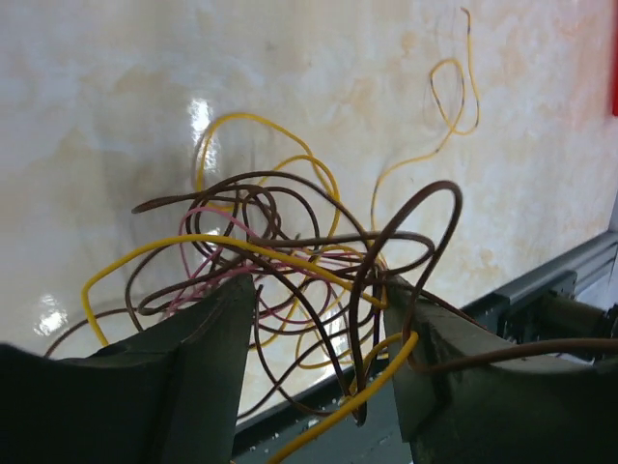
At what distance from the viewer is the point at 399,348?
113 mm

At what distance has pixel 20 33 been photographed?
0.117m

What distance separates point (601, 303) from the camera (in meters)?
0.657

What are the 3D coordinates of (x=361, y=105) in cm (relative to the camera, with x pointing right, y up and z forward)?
(2.7, 7.1, 21.2)

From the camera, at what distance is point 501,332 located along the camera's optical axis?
39.6 cm

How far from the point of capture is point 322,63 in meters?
0.189

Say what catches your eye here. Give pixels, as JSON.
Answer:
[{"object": "cables", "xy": [291, 262]}, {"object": "lone yellow strand", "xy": [449, 97]}]

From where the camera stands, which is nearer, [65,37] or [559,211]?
[65,37]

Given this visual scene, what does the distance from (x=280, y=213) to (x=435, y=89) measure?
14.0 cm

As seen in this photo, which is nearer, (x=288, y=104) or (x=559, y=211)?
(x=288, y=104)

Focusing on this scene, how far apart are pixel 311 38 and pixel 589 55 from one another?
1.190ft

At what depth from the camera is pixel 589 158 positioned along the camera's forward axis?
45.8cm

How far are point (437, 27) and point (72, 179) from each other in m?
0.221

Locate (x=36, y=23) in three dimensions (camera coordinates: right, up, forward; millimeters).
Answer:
(-88, 66, 119)

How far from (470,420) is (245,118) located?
148 mm

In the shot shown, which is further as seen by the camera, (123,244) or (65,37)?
(123,244)

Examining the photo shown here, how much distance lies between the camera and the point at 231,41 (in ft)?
0.518

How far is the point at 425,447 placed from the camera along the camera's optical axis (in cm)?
8.7
